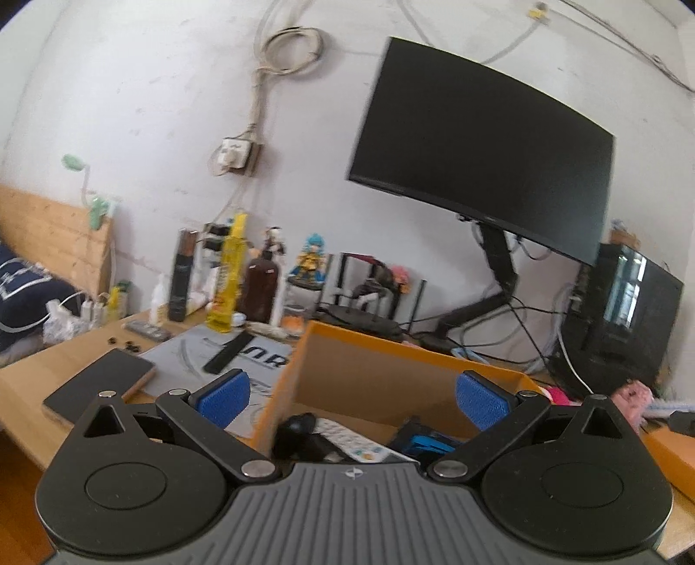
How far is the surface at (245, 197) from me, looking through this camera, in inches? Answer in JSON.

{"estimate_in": 34.3}

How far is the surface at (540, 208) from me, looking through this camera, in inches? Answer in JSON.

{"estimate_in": 23.1}

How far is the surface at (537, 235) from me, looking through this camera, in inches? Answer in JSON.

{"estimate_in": 23.6}

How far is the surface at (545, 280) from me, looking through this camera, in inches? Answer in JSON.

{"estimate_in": 33.3}

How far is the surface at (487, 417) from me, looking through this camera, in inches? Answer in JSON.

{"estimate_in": 4.3}

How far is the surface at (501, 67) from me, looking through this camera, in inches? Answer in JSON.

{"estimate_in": 29.3}

